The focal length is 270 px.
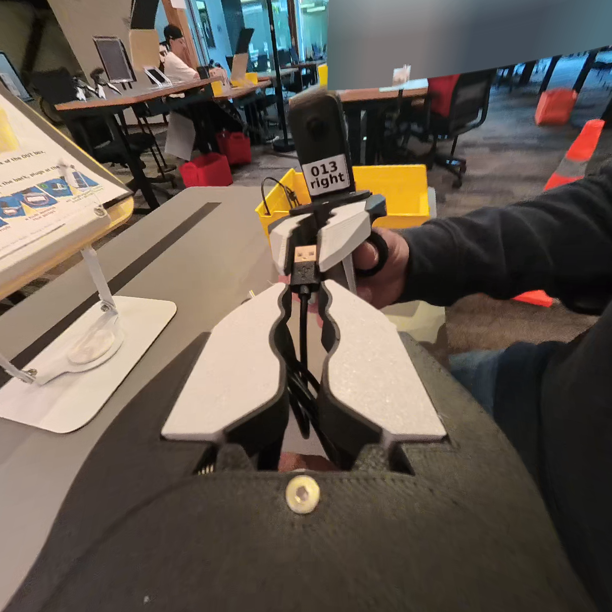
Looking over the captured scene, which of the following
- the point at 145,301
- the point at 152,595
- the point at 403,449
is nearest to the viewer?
the point at 152,595

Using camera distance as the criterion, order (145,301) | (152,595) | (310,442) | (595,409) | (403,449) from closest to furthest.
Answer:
(152,595) < (403,449) < (595,409) < (310,442) < (145,301)

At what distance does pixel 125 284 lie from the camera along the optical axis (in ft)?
1.726

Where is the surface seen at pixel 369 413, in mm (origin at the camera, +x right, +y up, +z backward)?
(16, -27, -67)

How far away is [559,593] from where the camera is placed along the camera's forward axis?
0.041m

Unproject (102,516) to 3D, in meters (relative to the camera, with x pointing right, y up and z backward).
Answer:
(-0.037, -0.039, -0.049)

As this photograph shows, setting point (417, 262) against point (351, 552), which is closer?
point (351, 552)

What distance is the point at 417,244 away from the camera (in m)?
0.279

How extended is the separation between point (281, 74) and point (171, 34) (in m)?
1.475

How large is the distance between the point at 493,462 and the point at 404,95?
6.028 feet

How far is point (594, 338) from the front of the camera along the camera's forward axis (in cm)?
23.1

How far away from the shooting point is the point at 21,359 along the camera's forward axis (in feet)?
1.353

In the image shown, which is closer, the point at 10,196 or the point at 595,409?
the point at 595,409

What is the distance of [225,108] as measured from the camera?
9.547 feet

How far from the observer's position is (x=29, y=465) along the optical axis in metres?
0.296

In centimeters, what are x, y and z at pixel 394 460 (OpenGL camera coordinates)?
(2.0, -3.5, -6.1)

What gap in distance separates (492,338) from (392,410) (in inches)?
53.75

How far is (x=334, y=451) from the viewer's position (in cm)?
21.3

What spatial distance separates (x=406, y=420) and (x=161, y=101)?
279.2 centimetres

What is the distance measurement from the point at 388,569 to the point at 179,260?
618 mm

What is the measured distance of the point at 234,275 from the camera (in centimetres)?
51.1

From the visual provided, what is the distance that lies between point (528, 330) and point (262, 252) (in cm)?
125.4

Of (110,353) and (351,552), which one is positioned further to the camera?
(110,353)
